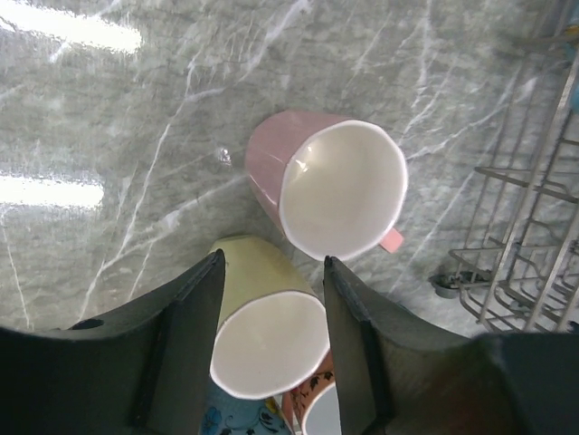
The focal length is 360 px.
Trimming the image from the top edge downward, which of the mug @ (328, 174) or the light blue cup @ (230, 416) stays visible longer?
A) the light blue cup
B) the mug
=> A
Compared with the light blue cup @ (230, 416), which side edge of the frame is the mug @ (328, 174) closer to, left or right?
A) right
B) left
=> A
Dragging the mouse pointer from the light blue cup @ (230, 416) to the mug @ (328, 174) in this image, which way would it move, left or right?
A) right
B) left
=> A
If a printer prints this photo starting from its top edge, which of the mug @ (328, 174) or the light blue cup @ (230, 416) gets printed first?
A) the light blue cup
B) the mug
=> B
